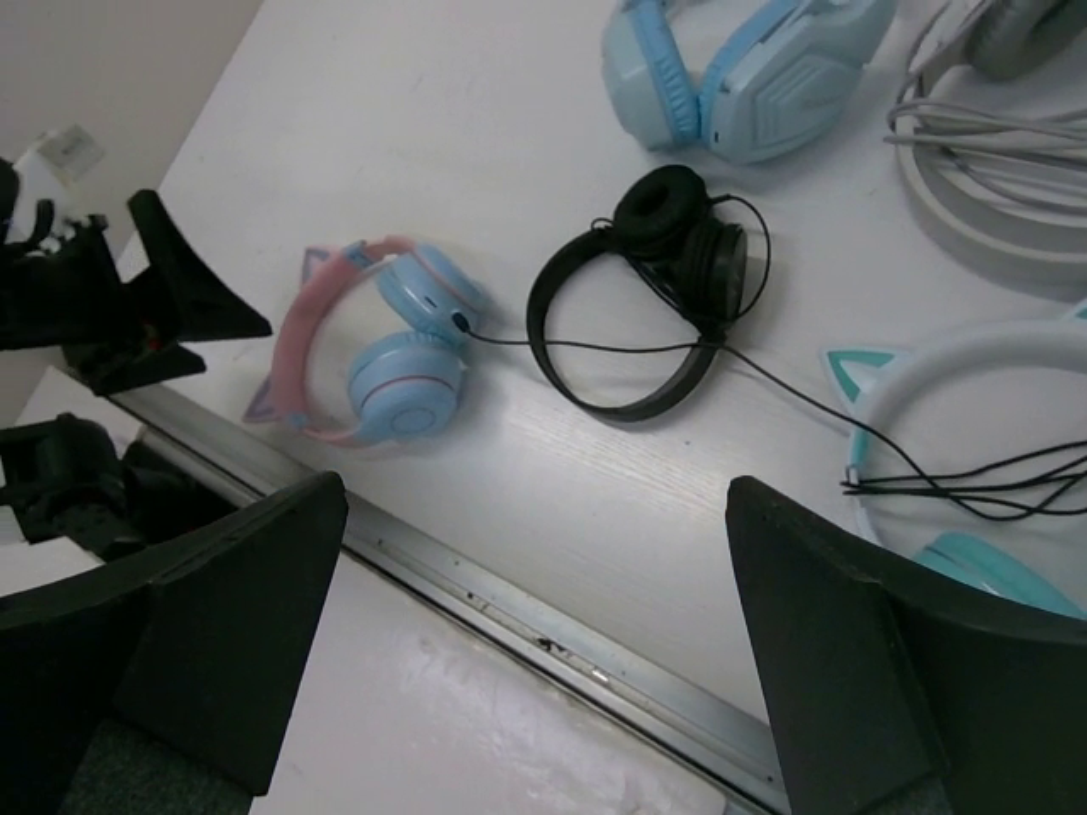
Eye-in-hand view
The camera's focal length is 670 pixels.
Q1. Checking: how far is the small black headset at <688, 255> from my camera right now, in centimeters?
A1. 41.2cm

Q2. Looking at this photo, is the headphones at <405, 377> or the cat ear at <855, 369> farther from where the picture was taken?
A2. The headphones

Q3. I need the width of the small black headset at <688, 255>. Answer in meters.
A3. 0.160m

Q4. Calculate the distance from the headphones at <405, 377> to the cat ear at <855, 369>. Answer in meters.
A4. 0.292m

